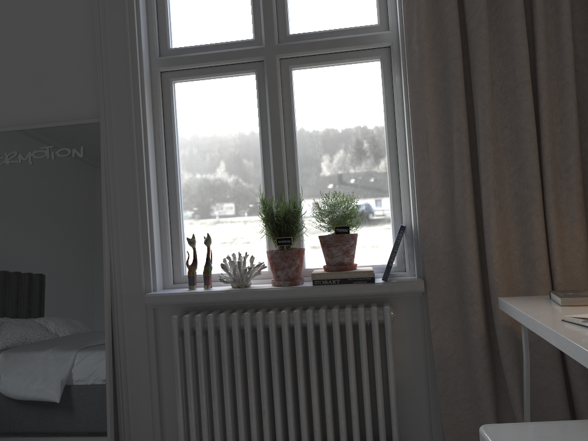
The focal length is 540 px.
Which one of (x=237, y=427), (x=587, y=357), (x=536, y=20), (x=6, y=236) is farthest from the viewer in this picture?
(x=6, y=236)

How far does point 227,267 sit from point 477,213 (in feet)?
3.28

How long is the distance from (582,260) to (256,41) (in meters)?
1.50

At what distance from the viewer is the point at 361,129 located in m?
2.20

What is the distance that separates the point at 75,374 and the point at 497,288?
165 centimetres

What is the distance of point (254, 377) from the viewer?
79.4 inches

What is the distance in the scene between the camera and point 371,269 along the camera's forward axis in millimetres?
2021

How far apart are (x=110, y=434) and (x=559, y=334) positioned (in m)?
1.71

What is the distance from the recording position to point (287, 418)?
6.53ft

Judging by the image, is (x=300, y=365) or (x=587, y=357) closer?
(x=587, y=357)

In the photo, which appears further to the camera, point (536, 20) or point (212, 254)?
point (212, 254)

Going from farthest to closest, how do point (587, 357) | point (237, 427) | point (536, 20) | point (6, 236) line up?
1. point (6, 236)
2. point (237, 427)
3. point (536, 20)
4. point (587, 357)

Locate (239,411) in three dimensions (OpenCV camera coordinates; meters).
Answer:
(-0.20, 0.72, 2.01)

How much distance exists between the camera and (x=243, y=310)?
212cm

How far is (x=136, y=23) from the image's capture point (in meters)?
2.21

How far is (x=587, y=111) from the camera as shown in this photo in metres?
1.91

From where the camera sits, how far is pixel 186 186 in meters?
2.31

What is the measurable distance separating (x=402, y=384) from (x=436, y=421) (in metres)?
0.18

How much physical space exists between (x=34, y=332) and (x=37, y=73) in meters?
1.09

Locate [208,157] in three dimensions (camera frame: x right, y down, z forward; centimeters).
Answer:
(-37, -27, 230)

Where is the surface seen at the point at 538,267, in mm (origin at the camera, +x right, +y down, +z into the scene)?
(841, 163, 1841)

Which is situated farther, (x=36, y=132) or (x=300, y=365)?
(x=36, y=132)

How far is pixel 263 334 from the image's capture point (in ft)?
6.61
